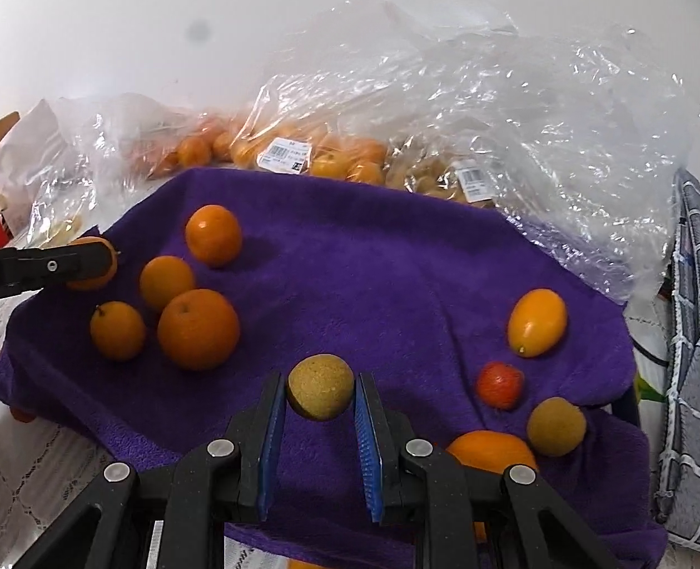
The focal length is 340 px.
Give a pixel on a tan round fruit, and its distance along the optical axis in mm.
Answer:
[320, 386], 107 mm

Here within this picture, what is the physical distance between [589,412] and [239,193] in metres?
0.276

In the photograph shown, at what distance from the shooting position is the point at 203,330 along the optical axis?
0.475ft

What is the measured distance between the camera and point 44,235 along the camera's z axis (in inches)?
9.42

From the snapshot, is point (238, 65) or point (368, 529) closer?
point (368, 529)

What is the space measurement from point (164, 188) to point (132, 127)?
0.122m

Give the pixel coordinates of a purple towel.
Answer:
(369, 273)

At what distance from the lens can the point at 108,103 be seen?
23.9cm

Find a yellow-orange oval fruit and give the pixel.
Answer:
(537, 322)

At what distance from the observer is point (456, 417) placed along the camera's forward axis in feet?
0.454

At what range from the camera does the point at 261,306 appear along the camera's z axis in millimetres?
191

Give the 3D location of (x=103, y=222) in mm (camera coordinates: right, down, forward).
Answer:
(-247, -66, 275)

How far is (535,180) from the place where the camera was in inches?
8.49

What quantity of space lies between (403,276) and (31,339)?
0.758 ft

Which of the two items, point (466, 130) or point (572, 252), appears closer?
point (572, 252)

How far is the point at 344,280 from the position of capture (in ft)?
0.689

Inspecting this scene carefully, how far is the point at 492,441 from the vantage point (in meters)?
0.102

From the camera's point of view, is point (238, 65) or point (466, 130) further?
point (238, 65)

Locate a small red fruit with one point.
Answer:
(500, 385)

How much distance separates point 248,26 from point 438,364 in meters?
0.432

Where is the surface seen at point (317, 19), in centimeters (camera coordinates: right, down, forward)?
(-2.5, -26.3, 26.2)
